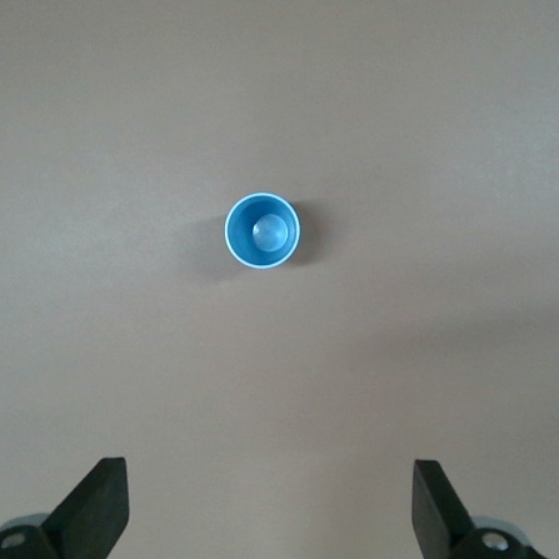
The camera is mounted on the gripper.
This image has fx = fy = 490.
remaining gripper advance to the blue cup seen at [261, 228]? 43.0 cm ahead.
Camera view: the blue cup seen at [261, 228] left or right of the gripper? Left.
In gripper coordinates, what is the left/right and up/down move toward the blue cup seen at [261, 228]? You'd move 3.6 cm left and 11.8 cm up.
